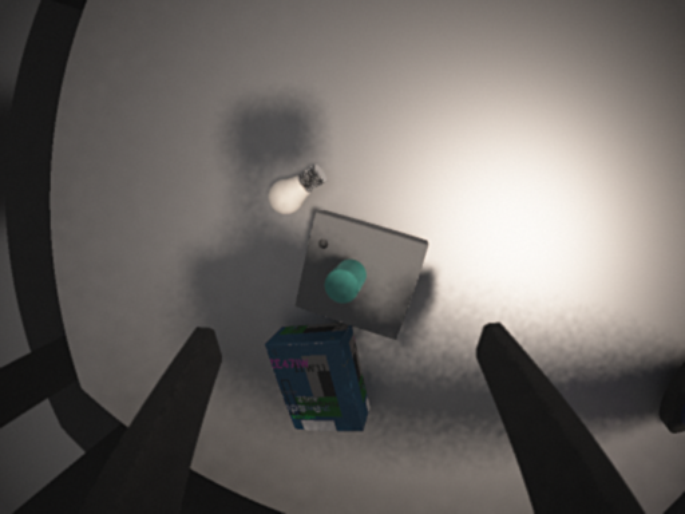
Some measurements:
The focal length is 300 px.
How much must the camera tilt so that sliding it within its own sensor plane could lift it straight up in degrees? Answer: 71
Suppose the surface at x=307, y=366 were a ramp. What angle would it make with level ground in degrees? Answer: 0
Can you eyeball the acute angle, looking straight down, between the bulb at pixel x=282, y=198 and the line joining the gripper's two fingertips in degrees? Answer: 31
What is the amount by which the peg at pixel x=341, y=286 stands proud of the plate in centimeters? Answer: 2
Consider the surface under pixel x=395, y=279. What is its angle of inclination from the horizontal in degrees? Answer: 0
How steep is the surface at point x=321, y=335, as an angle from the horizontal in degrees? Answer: 89
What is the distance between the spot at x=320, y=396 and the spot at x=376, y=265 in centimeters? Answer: 9
